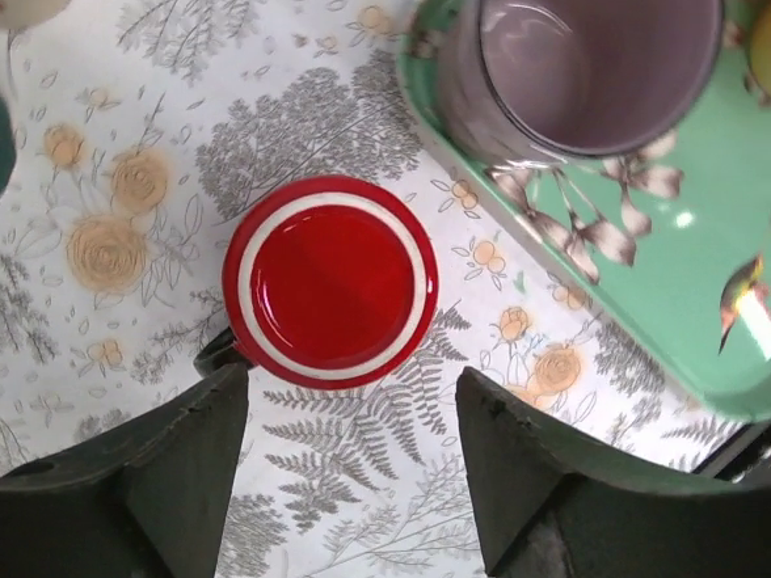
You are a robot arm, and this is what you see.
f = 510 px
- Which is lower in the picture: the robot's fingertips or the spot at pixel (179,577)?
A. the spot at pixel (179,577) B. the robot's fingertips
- A.
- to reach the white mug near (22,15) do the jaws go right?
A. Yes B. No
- B.
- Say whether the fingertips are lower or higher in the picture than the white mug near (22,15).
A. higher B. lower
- B.
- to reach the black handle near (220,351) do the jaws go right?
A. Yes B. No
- B.
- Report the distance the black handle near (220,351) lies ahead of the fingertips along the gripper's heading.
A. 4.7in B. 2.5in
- B.
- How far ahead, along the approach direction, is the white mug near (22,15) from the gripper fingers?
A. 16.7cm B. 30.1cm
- A.
